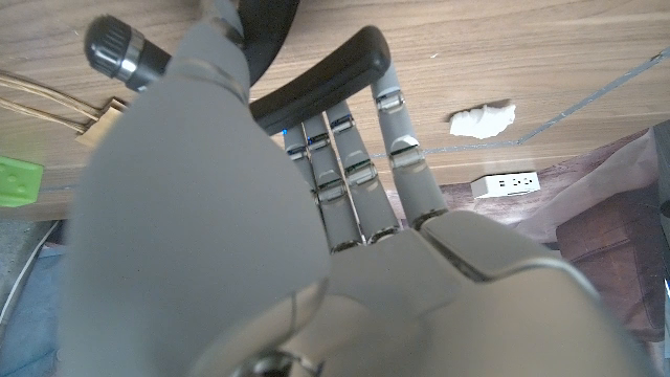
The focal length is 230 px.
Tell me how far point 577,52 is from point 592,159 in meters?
0.569

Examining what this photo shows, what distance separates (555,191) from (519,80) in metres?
0.575

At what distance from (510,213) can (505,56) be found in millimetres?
598

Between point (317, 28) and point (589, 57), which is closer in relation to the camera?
point (317, 28)

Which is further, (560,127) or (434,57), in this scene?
(560,127)

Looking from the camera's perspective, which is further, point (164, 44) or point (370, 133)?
point (370, 133)

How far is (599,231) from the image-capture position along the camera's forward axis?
1.902 feet

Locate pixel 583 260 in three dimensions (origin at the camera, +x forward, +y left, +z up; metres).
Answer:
(0.598, -0.651, -0.154)

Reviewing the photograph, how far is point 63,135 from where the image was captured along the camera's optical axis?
0.941ft

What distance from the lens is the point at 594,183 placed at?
59.6 cm

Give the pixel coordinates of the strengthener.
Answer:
(318, 78)

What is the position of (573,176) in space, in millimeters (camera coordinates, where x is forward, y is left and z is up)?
(624, -652, 45)

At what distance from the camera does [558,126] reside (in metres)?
0.375

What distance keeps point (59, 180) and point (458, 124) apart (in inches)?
25.92

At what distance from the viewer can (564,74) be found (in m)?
0.255

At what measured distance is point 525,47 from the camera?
0.705ft

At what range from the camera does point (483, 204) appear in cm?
68.0

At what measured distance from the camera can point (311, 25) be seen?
178 mm
